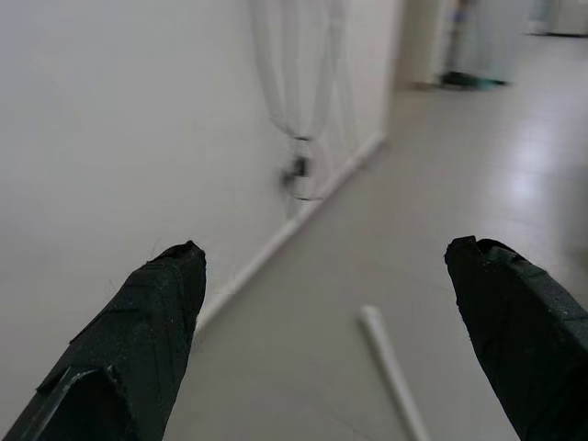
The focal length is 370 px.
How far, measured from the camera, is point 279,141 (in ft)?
3.32

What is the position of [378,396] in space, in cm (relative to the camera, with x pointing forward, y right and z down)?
(81.9, 18.7, 39.5)

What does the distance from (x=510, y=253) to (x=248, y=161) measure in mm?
848

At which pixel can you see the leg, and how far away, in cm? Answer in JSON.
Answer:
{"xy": [390, 368], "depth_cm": 86.1}

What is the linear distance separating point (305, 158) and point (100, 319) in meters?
1.10

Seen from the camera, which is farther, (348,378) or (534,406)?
(348,378)

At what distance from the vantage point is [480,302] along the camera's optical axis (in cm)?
8.7

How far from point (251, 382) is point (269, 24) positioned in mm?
796

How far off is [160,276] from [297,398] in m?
0.83

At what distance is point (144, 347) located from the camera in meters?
0.07

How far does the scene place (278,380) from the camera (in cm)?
84.3

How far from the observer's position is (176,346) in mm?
83

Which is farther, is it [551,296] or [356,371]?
[356,371]

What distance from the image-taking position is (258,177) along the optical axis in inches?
38.13

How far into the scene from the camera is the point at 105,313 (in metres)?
0.07

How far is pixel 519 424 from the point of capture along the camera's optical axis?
3.03 inches

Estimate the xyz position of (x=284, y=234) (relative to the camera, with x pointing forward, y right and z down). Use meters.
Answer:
(1.188, -0.028, 0.062)
